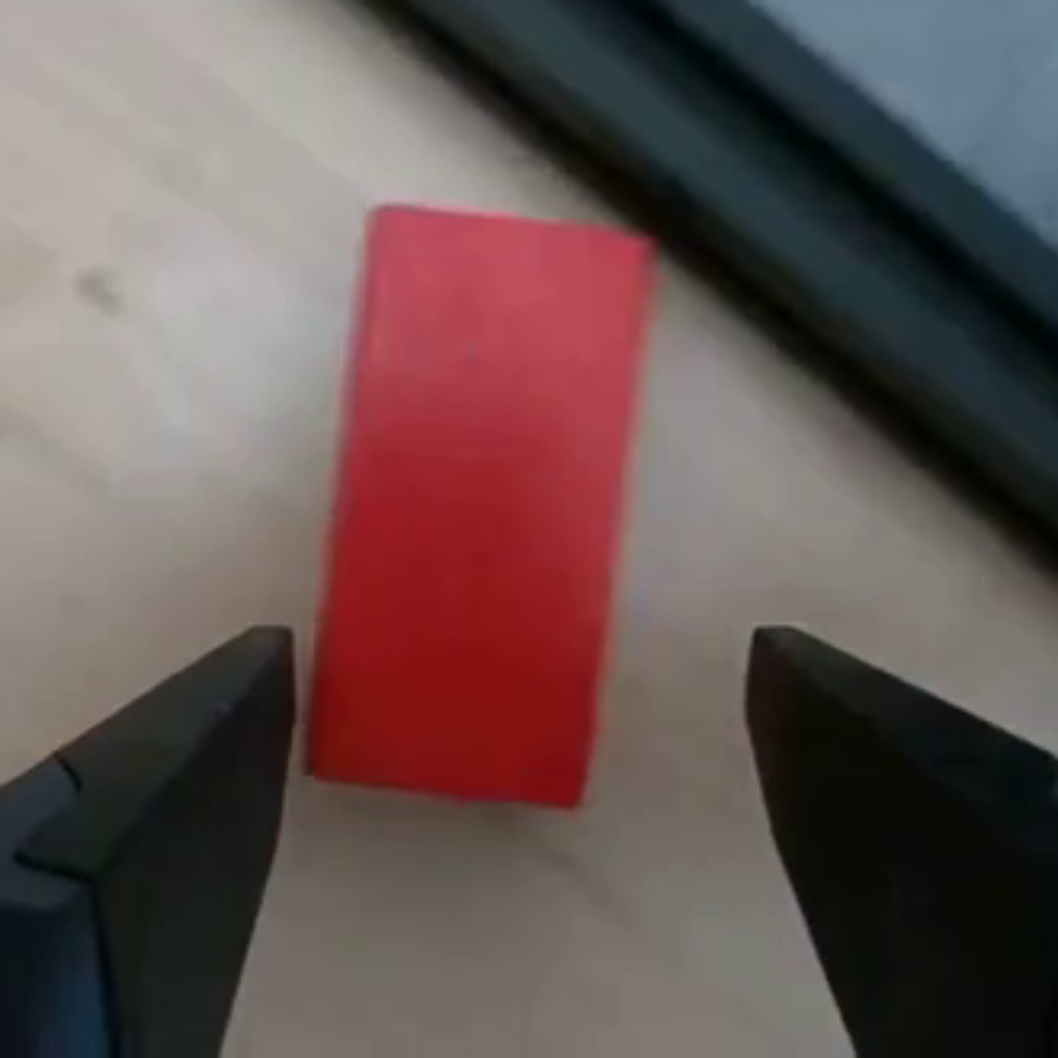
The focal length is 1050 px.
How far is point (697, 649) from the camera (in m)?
0.117
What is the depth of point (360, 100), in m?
0.117
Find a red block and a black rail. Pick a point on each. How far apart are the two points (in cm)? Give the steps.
Red block: pixel (479, 498), depth ≈ 10.2 cm
Black rail: pixel (896, 322), depth ≈ 10.1 cm
Gap across the image ≈ 4.4 cm
Depth gap = 10.2 - 10.1 = 0.1 cm
Distance = √(gap across the image² + depth gap²) = √(4.4² + 0.1²) = 4.4 cm
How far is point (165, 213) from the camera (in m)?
0.117
